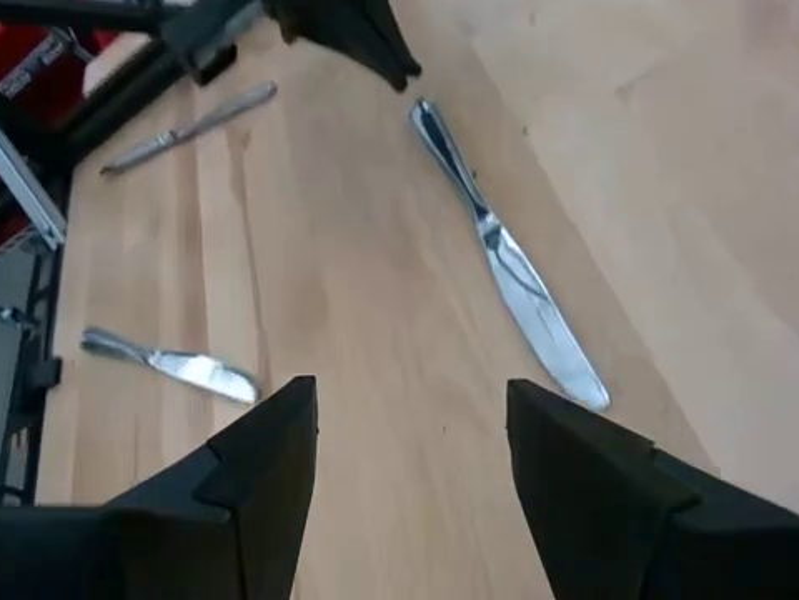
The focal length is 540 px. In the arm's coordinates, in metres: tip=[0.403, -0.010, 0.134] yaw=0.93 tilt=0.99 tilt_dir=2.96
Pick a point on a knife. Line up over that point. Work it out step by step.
Knife: at (525, 294)
Spot straight below the gripper: (585, 487)
Error right in the picture ~ -0.010 m
Error up in the picture ~ 0.086 m
Picture right, in the arm's axes = (cos(yaw), sin(yaw)) = (cos(0.93), sin(0.93)) = (0.598, 0.802)
Picture up, in the arm's axes = (-sin(yaw), cos(yaw)) = (-0.802, 0.598)
Move = error right * picture right + error up * picture up = -0.010 * (0.598, 0.802) + 0.086 * (-0.802, 0.598) = (-0.075, 0.043) m
New position = tip + move = (0.403, -0.010) + (-0.075, 0.043) = (0.328, 0.033) m
Distance to move = sqrt((-0.075)**2 + 0.043**2) = 0.086 m
Already lined up (within 0.02 m)? 0.086 >= 0.02, so no
